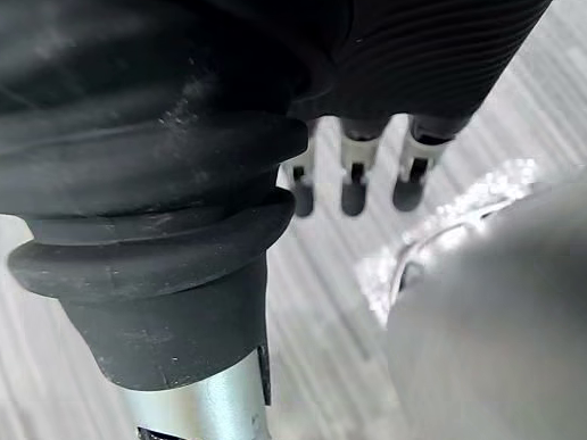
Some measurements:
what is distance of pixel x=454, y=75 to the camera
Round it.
9cm.
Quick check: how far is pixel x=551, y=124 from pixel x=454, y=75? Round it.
60cm.
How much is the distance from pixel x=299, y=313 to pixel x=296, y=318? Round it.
1cm.
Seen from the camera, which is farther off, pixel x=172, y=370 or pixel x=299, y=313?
Pixel x=299, y=313.
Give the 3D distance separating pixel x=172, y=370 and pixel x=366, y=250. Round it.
51cm.
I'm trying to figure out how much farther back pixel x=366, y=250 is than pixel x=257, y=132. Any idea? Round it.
49cm.
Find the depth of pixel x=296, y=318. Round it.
57cm.
